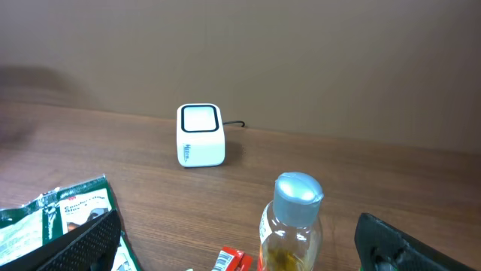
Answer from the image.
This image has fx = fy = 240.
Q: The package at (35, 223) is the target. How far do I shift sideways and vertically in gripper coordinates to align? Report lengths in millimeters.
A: 265 millimeters left, 164 millimeters down
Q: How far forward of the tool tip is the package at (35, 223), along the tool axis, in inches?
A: around 6.5 inches
